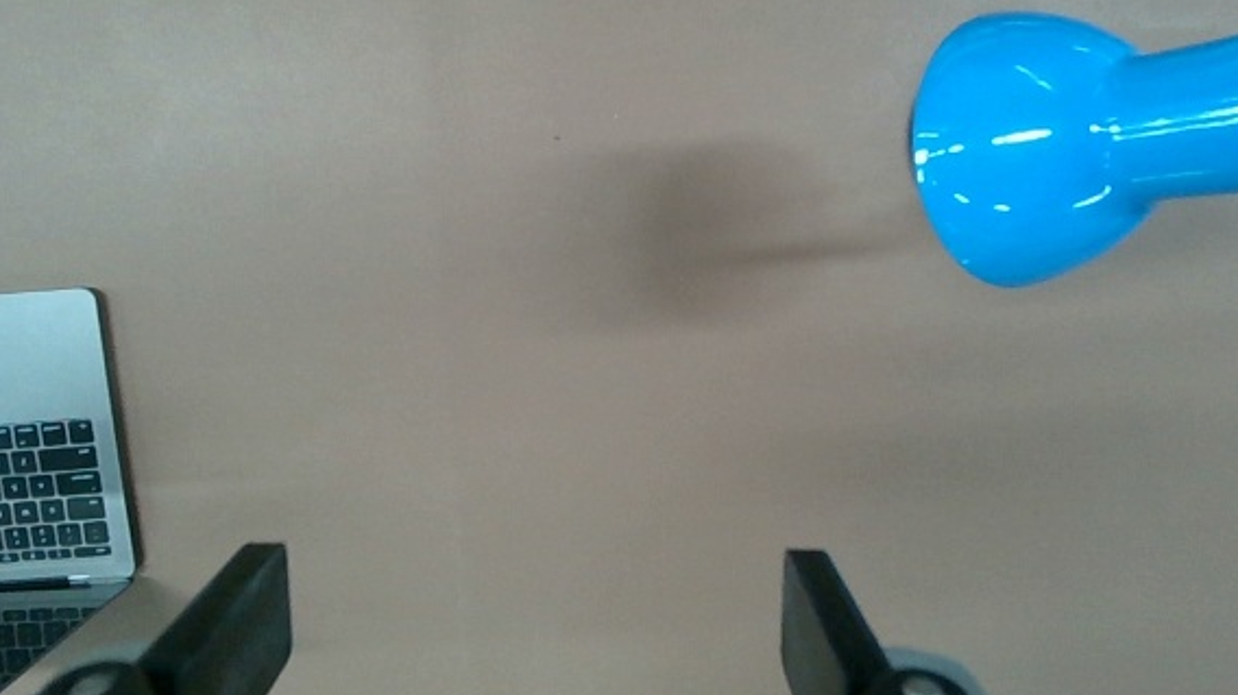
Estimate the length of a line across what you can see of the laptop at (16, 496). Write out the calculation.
Actual size ≈ 24.4 cm
Opposite edges: (16, 295), (16, 676)
Size in pixels = 676 - 295 = 381 px
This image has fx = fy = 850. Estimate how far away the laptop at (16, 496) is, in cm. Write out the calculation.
Distance = focal length · actual size / size in pixels = 850 · 24.4 / 381 = 54.4 cm
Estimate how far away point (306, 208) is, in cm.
57.9
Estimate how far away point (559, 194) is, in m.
0.578
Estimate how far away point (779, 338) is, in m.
0.587
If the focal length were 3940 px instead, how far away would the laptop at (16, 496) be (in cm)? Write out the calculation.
Distance = focal length · actual size / size in pixels = 3940 · 24.4 / 381 = 252.3 cm
